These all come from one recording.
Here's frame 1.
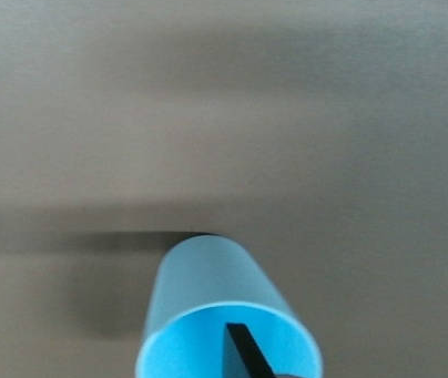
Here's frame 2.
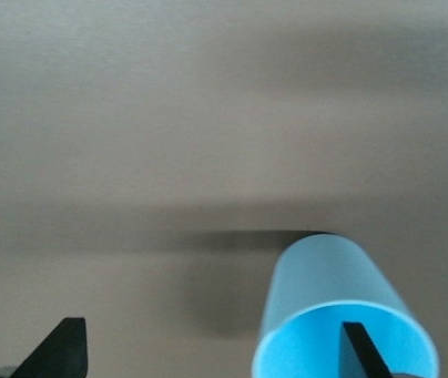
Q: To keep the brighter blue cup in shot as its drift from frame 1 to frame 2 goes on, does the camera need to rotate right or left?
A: right
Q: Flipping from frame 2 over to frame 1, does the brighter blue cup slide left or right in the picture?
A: left
